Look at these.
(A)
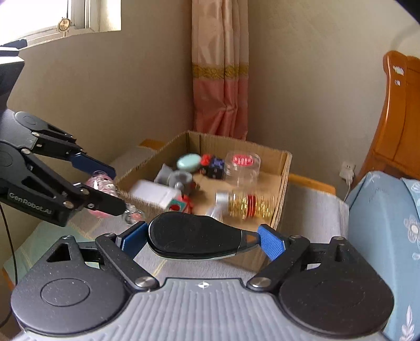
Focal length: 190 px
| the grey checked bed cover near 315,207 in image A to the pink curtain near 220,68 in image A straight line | 23.3 inches |
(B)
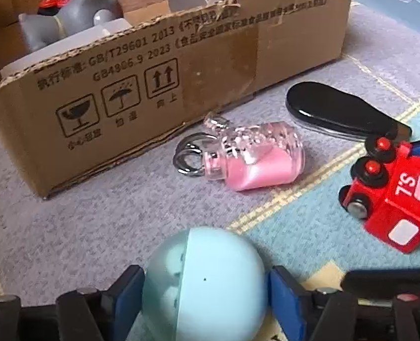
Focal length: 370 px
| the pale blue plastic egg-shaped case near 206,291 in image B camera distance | 5.0 inches |
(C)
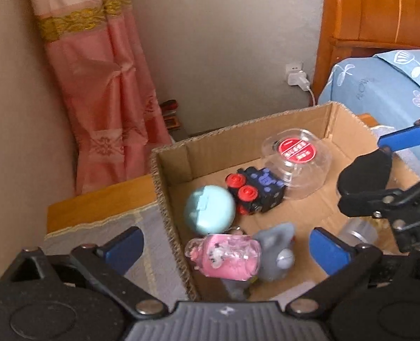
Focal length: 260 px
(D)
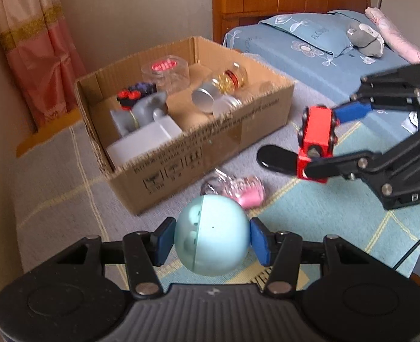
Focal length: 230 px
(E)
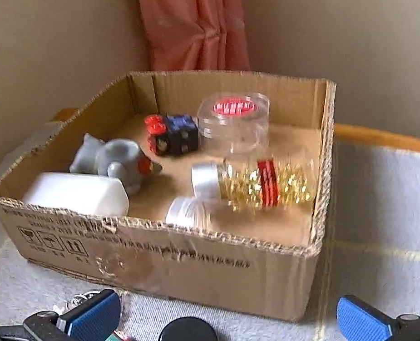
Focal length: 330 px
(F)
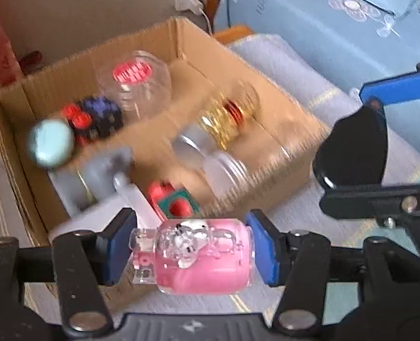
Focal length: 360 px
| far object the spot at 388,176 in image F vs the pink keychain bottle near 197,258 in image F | the spot at 388,176 in image F |
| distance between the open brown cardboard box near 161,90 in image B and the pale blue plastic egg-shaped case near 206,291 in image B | 4.4 inches |
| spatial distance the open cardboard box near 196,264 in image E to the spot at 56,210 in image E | 3.9 inches |
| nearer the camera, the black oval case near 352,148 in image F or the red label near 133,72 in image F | the black oval case |
